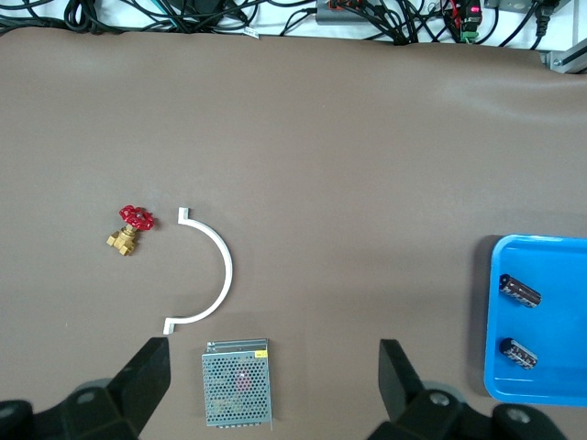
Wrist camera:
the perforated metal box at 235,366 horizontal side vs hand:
left
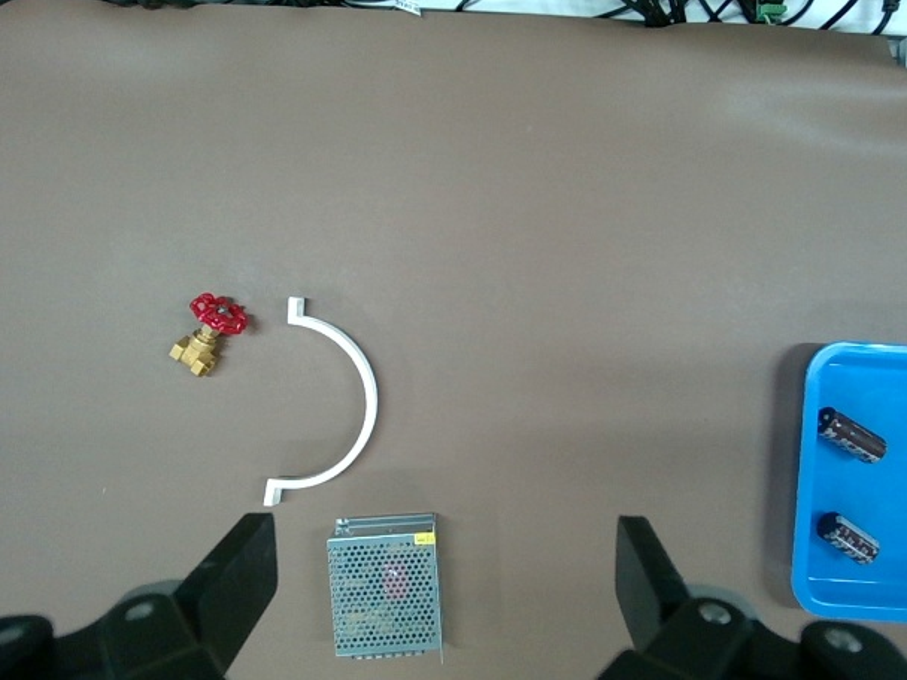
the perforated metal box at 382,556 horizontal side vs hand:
left
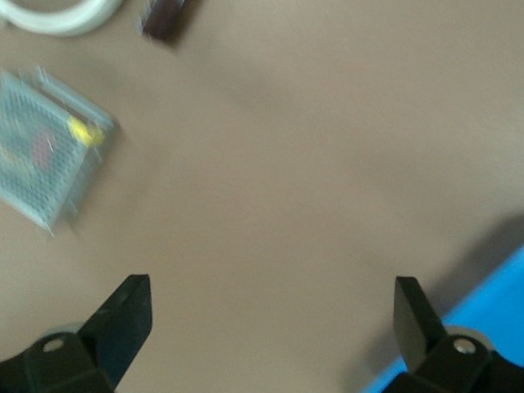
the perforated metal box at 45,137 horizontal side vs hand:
left
